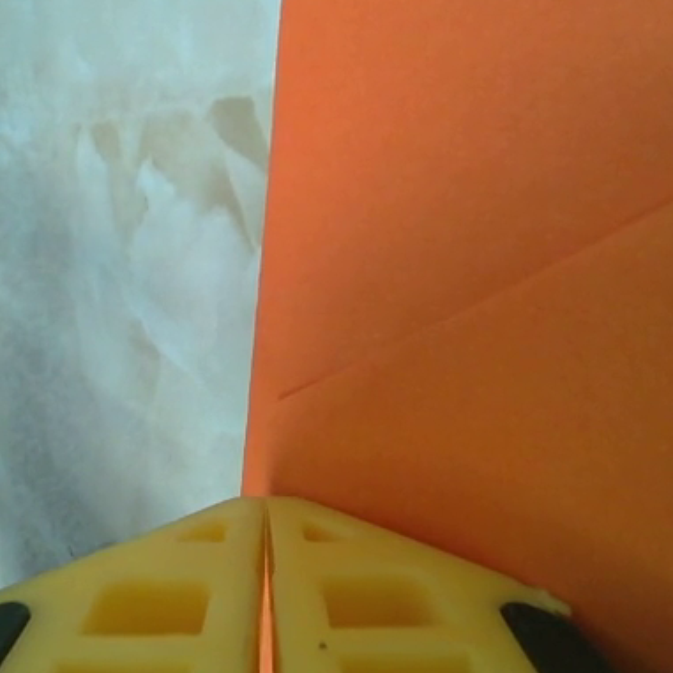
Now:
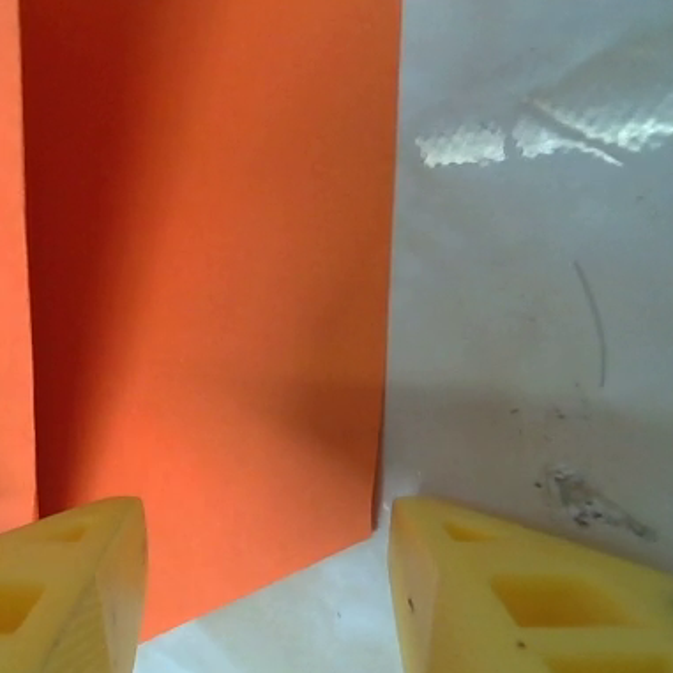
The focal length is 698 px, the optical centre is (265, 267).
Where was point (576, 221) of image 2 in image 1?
out of view
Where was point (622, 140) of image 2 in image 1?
out of view
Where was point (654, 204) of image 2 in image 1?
out of view
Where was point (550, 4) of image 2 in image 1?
out of view
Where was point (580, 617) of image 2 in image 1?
on the gripper
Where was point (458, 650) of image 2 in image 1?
on the gripper
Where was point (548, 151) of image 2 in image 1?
out of view
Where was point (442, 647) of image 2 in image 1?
on the gripper
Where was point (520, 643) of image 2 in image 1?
on the gripper
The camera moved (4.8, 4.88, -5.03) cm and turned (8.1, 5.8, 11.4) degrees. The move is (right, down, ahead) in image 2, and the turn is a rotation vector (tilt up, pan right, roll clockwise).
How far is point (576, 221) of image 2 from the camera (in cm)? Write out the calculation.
Same point in image 1: out of view, so can't triangulate
Depth by eye ≈ 7.4 cm
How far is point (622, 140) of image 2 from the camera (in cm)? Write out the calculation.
Same point in image 1: out of view, so can't triangulate
Depth by eye ≈ 6.9 cm
